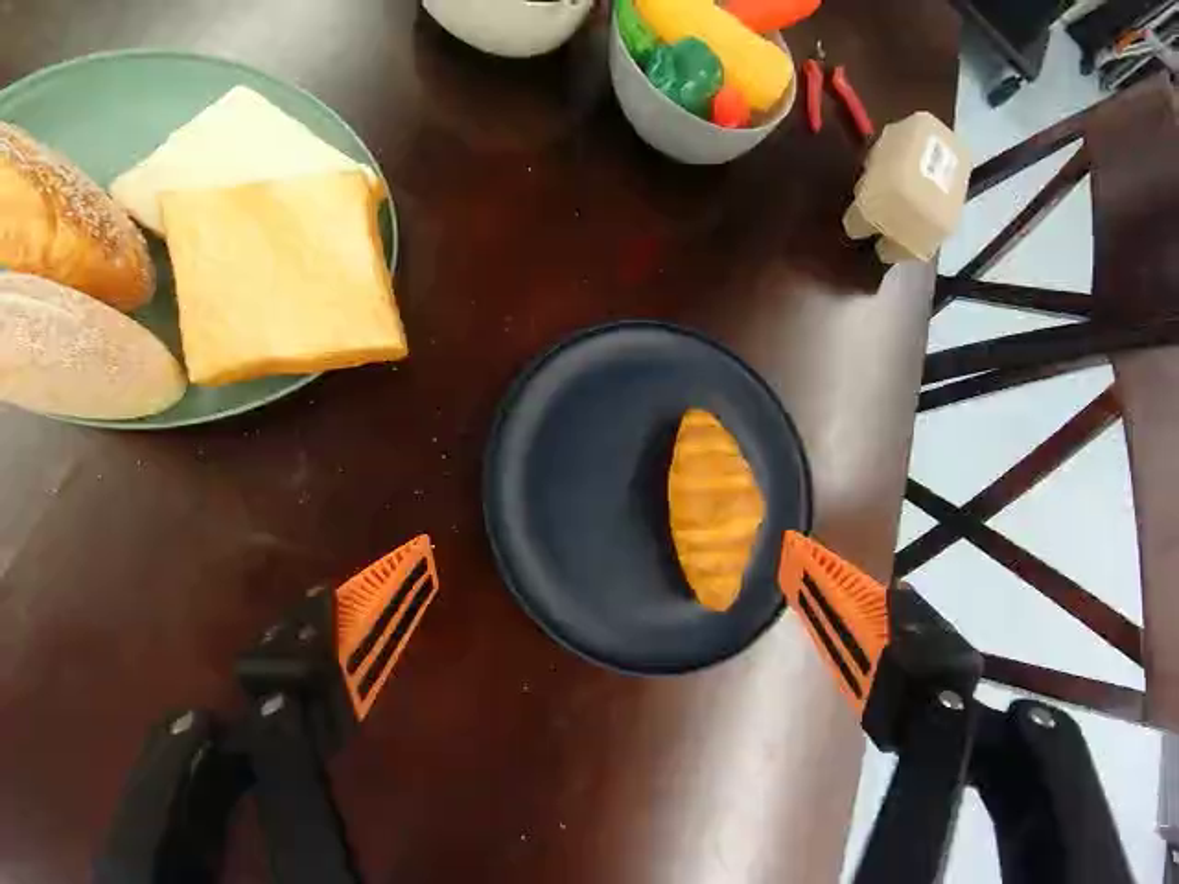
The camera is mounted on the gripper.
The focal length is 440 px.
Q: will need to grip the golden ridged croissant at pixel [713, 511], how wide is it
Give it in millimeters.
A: 66mm
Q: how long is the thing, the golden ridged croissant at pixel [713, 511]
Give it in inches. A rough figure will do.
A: 5in
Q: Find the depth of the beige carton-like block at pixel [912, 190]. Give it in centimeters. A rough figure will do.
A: 40cm
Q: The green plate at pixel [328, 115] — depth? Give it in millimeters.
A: 295mm
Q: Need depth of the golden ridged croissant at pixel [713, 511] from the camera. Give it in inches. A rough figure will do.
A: 12in
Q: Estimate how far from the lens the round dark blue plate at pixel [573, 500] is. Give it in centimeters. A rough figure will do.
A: 31cm
